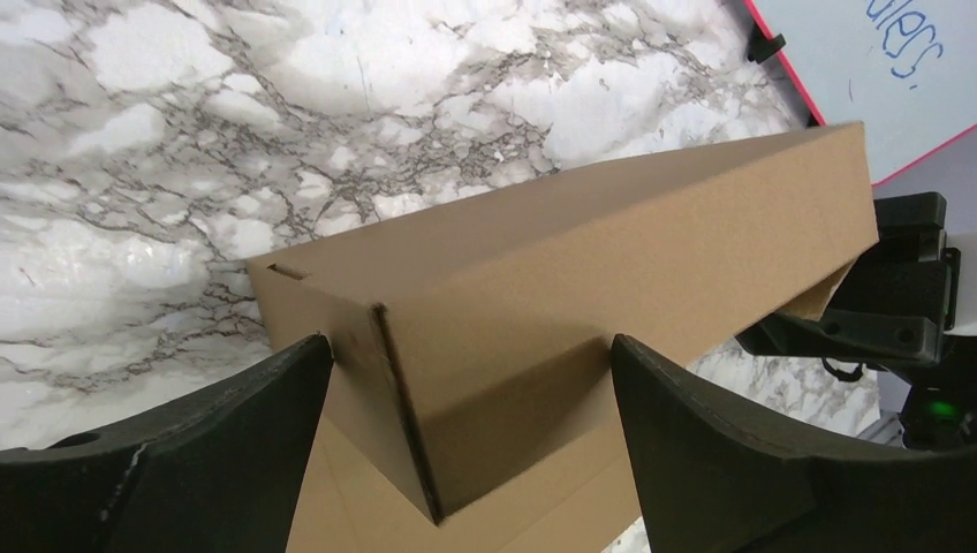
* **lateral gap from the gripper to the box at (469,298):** Right: 0.1cm.
